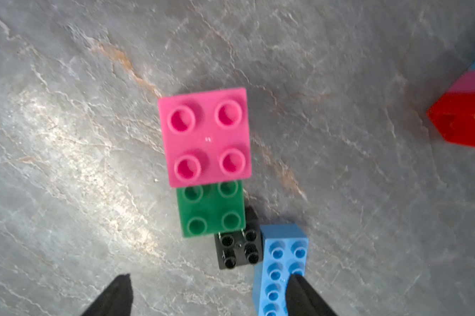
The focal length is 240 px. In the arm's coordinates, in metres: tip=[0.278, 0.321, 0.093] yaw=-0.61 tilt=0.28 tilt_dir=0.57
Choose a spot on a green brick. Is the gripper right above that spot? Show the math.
Green brick: at (210, 204)
Spot straight below the gripper: (196, 205)
Offset right in the picture ≈ 0.003 m
Offset up in the picture ≈ 0.027 m
Picture right, in the arm's axes = (cos(yaw), sin(yaw)) = (cos(-0.61), sin(-0.61)) = (0.820, -0.573)
Picture up, in the arm's axes = (-sin(yaw), cos(yaw)) = (0.573, 0.820)
Move = offset right · picture right + offset up · picture up = 0.003 · (0.820, -0.573) + 0.027 · (0.573, 0.820) = (0.018, 0.020) m
Target = tip + move = (0.278, 0.321) + (0.018, 0.020) = (0.296, 0.341) m
Length of the move = √(0.018² + 0.020²) = 0.027 m
Lined up (within 0.02 m)? 0.027 ≥ 0.02, so no
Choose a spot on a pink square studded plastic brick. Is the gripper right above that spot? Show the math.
Pink square studded plastic brick: at (203, 119)
Spot straight below the gripper: (196, 205)
Offset right in the picture ≈ -0.002 m
Offset up in the picture ≈ 0.064 m
Picture right, in the arm's axes = (cos(yaw), sin(yaw)) = (cos(-0.61), sin(-0.61)) = (0.820, -0.573)
Picture up, in the arm's axes = (-sin(yaw), cos(yaw)) = (0.573, 0.820)
Move = offset right · picture right + offset up · picture up = -0.002 · (0.820, -0.573) + 0.064 · (0.573, 0.820) = (0.035, 0.054) m
Target = tip + move = (0.278, 0.321) + (0.035, 0.054) = (0.313, 0.375) m
Length of the move = √(0.035² + 0.054²) = 0.064 m
Lined up (within 0.02 m)? 0.064 ≥ 0.02, so no
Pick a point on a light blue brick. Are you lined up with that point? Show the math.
Light blue brick: at (286, 241)
Spot straight below the gripper: (196, 205)
Offset right in the picture ≈ 0.061 m
Offset up in the picture ≈ -0.019 m
Picture right, in the arm's axes = (cos(yaw), sin(yaw)) = (cos(-0.61), sin(-0.61)) = (0.820, -0.573)
Picture up, in the arm's axes = (-sin(yaw), cos(yaw)) = (0.573, 0.820)
Move = offset right · picture right + offset up · picture up = 0.061 · (0.820, -0.573) + (-0.019) · (0.573, 0.820) = (0.039, -0.051) m
Target = tip + move = (0.278, 0.321) + (0.039, -0.051) = (0.317, 0.270) m
Length of the move = √(0.039² + (-0.051)²) = 0.064 m
Lined up (within 0.02 m)? 0.064 ≥ 0.02, so no
